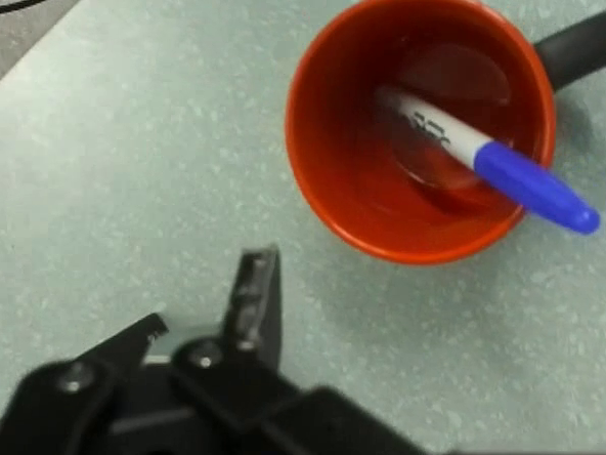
the spot at (397, 154) camera depth: 31.3 cm.
dist the spot at (393, 407) to the spot at (397, 154): 12.1 cm.
measured depth of the spot at (312, 102): 26.3 cm.
the spot at (436, 272) distance from lens: 33.4 cm.
distance from camera to the spot at (242, 29): 34.3 cm.
less depth (the spot at (605, 104) vs the spot at (393, 407)): The spot at (605, 104).
